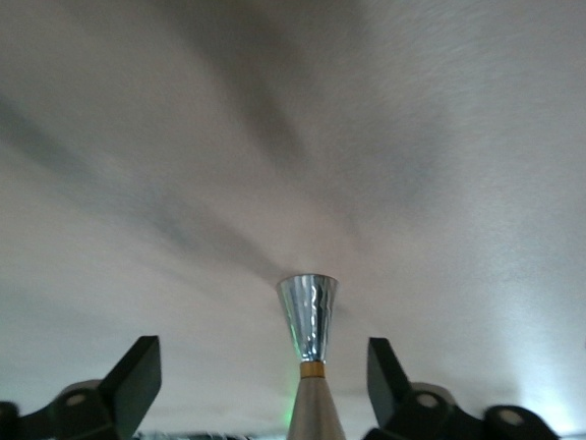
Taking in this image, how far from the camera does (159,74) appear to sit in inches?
4.44

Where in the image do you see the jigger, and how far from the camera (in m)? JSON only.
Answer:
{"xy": [308, 313], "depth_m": 0.238}

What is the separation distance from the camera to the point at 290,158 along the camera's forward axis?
0.148 metres

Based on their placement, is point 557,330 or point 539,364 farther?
point 539,364

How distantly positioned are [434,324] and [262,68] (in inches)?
11.22

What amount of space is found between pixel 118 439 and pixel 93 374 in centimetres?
41.4

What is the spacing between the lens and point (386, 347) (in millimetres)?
143

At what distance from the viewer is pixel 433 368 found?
1.574 feet

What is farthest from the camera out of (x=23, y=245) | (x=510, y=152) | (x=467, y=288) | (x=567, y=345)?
(x=567, y=345)

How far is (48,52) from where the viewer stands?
0.105m

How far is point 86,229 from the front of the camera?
18.3cm

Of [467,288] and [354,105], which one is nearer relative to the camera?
[354,105]

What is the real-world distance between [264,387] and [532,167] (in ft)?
1.562

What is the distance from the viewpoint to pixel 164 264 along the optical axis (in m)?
0.219

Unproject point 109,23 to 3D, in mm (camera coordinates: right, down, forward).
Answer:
(-47, -50, 99)

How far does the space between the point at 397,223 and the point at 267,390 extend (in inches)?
17.41

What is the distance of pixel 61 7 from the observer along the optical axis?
0.312 ft

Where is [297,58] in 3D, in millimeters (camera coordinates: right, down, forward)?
(1, -46, 111)
